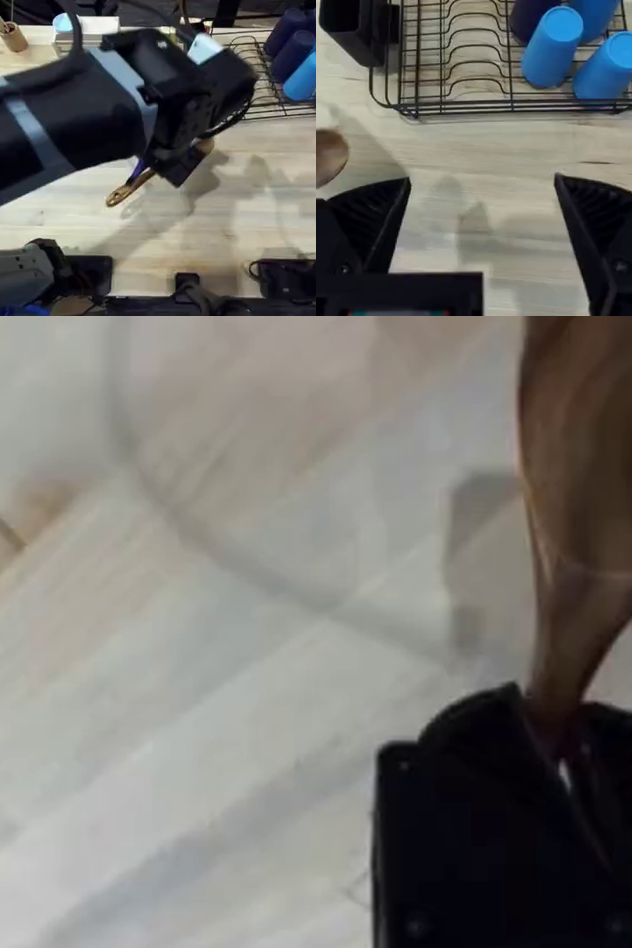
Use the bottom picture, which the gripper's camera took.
What is the distance between the camera and pixel (312, 759)?
13.6 inches
Pixel (220, 389) and pixel (93, 821): which of them is farther from the lens?
pixel (93, 821)
Which has the lower depth value, pixel (438, 473) or pixel (32, 560)?
pixel (438, 473)
Could you estimate how far pixel (410, 730) is from the camera?
13.0 inches
How far off is pixel (97, 684) from whoever took this picture?
13.8 inches
Measure the straight-line distance from pixel (97, 684) to pixel (220, 389).
5.4 inches
